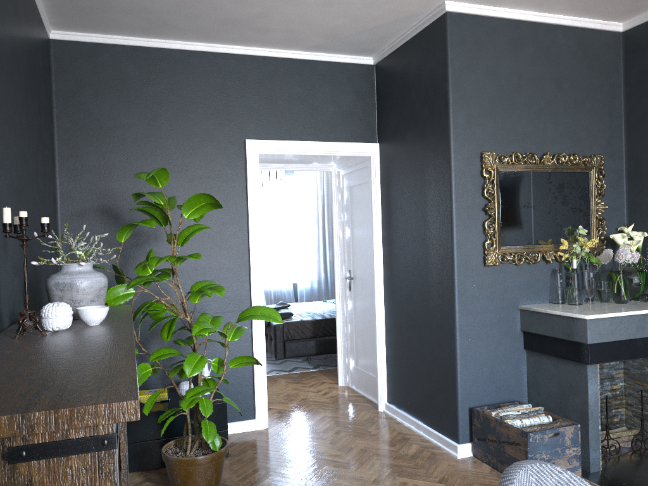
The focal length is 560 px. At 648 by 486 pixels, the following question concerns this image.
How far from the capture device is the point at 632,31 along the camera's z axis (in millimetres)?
4098

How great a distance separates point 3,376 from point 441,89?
127 inches

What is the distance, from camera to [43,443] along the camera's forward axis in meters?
1.04

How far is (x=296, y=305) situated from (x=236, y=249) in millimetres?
3142

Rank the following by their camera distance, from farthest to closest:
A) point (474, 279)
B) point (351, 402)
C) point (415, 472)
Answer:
1. point (351, 402)
2. point (474, 279)
3. point (415, 472)

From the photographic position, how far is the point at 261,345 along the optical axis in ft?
14.5

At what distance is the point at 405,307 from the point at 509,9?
7.40 ft

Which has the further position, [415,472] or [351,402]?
[351,402]

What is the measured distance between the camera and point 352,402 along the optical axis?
5.06m

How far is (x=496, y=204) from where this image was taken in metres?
3.78

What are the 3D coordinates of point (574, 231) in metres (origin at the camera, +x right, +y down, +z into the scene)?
(1.79, -0.15, 4.02)

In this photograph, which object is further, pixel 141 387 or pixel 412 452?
pixel 141 387

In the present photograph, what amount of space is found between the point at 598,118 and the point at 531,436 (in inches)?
93.7

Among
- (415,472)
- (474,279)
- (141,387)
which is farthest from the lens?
(141,387)

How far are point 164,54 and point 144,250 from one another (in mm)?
1468

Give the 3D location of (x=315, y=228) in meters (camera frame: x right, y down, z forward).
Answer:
(-0.14, -0.39, 9.40)

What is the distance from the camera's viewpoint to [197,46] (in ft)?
14.0

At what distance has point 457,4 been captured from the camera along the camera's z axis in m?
3.68

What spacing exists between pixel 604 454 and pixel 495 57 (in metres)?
2.73

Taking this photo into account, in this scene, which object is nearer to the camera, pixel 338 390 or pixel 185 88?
pixel 185 88

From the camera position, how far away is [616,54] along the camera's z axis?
13.7 feet

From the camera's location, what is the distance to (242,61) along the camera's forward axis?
4389mm

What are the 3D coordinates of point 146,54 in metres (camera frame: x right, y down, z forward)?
(-1.31, -1.46, 4.15)
